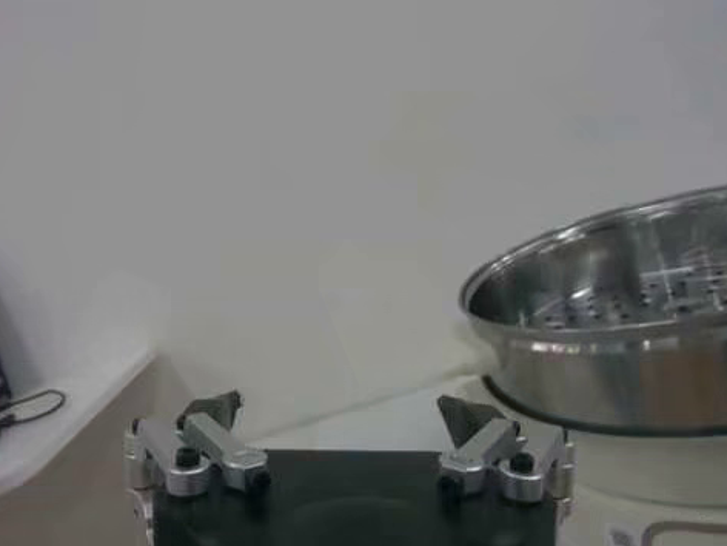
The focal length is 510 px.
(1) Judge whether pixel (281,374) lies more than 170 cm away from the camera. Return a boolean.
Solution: False
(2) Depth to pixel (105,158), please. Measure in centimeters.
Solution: 75 cm.
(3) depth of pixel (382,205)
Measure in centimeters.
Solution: 75 cm.
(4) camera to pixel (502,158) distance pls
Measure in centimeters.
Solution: 73 cm.
